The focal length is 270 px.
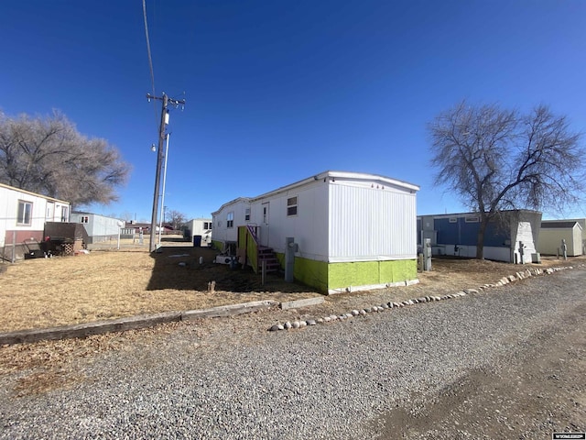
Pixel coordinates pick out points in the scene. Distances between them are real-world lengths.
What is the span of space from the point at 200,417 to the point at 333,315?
3.18m

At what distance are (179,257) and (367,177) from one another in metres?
11.2

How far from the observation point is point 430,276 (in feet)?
33.2

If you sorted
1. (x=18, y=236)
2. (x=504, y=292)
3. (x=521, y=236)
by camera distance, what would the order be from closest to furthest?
(x=504, y=292), (x=18, y=236), (x=521, y=236)

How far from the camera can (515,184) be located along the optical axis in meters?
15.1

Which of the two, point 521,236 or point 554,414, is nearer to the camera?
point 554,414

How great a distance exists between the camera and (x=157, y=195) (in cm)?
1662

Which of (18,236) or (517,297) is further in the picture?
(18,236)

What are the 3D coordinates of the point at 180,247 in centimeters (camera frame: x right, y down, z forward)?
(-910, 227, 2180)

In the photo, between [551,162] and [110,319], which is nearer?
[110,319]

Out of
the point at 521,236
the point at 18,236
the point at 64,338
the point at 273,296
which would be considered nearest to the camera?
the point at 64,338

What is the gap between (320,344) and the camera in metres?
3.88

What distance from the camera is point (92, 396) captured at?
253cm

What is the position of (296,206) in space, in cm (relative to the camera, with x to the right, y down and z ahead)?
(10, -43, 862)

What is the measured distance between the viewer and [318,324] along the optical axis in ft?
15.4

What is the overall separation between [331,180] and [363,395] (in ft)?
16.8

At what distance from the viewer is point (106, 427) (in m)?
2.14

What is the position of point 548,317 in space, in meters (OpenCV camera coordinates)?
(5.17, 1.97, 5.43)

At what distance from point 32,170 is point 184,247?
511 inches

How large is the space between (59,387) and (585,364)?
6104mm

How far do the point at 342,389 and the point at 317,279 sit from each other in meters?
4.46

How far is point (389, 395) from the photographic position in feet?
8.83

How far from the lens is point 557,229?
20.5 meters
